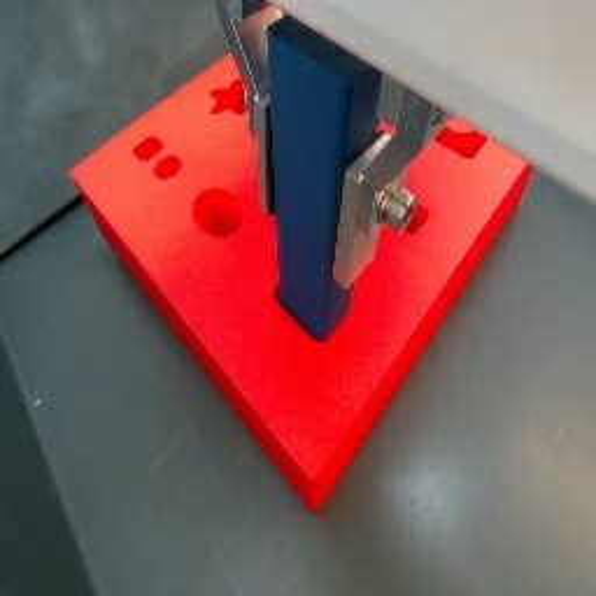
Prompt: Let me know the depth of the spot at pixel (68, 473). Use millimetres.
Response: 212 mm

Prompt: Find which of the spot at pixel (583, 231) and the red block located at (233, 327) lies farther from the camera.
Response: the spot at pixel (583, 231)

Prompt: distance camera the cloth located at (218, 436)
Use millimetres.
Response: I don't see the cloth anywhere in the frame.

Prompt: the spot at pixel (483, 285) further from lens than the spot at pixel (36, 527)
(yes/no)
Response: yes

